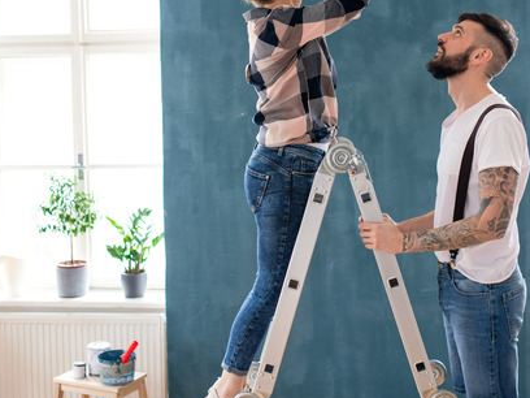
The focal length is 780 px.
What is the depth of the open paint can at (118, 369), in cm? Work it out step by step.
Opposite edges: (98, 367), (135, 367)
Real size ≈ 16.0 cm
Size in pixels = 135 − 98 = 37 px
Distance from the camera = focal length × real size ÷ size in pixels = 780 × 16.0 ÷ 37 = 337.3 cm
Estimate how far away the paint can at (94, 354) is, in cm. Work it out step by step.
Opposite edges: (98, 340), (97, 376)
Real size ≈ 16.0 cm
Size in pixels = √((98 − 97)² + (376 − 340)²) = 36 px
Distance from the camera = focal length × real size ÷ size in pixels = 780 × 16.0 ÷ 36 = 346.7 cm
